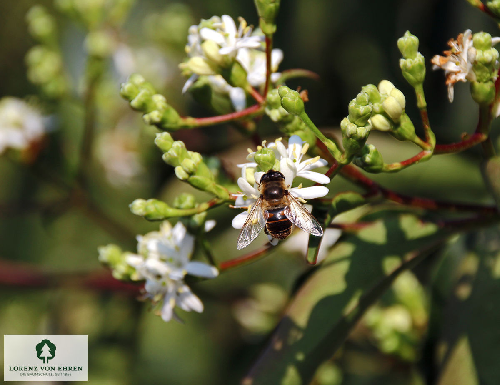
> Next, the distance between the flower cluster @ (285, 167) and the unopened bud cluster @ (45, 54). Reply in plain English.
About 10.2 centimeters, straight-line.
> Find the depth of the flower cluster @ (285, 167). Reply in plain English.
Depth: 13.9 centimeters.
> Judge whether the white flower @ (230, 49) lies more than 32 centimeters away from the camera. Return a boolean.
false
